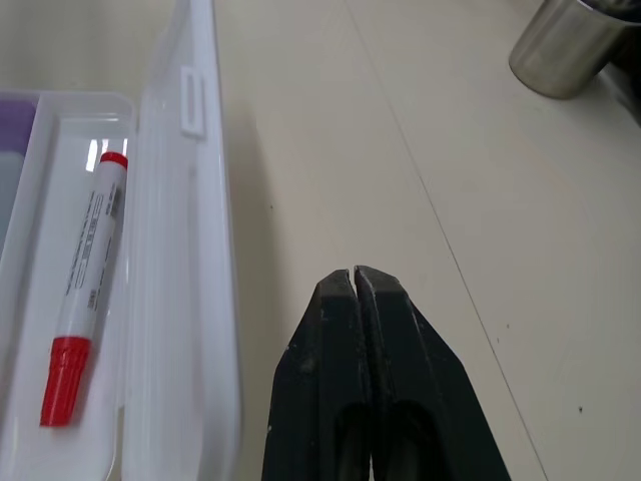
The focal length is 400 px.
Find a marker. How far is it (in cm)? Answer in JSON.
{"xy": [76, 321], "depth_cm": 16.1}
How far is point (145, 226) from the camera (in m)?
0.19
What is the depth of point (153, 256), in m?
0.18
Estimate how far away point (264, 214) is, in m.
0.22
